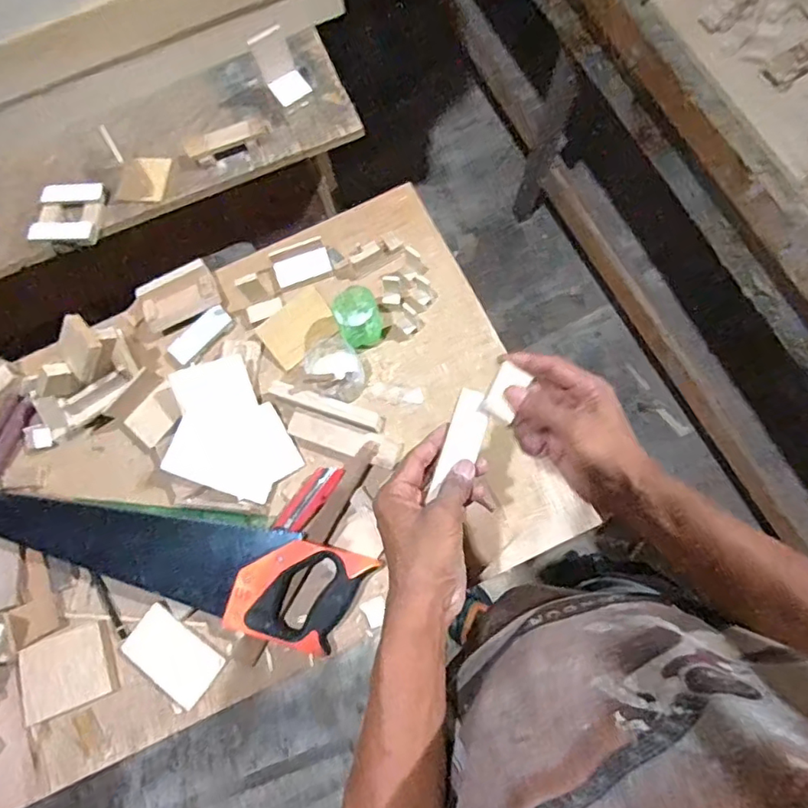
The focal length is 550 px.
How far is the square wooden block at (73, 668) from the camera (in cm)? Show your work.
Endpoints: (21, 699), (112, 662)
Physical size ~ 11.1 cm
Size in pixels = sqrt((112 - 21)**2 + (699 - 662)**2) = 98 px
Depth = focal length * physical size / size in pixels = 550 * 11.1 / 98 = 62.3 cm
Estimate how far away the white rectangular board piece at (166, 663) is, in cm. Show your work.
Endpoints: (135, 626), (208, 688)
Physical size ~ 10.9 cm
Size in pixels = sqrt((208 - 135)**2 + (688 - 626)**2) = 96 px
Depth = focal length * physical size / size in pixels = 550 * 10.9 / 96 = 62.4 cm
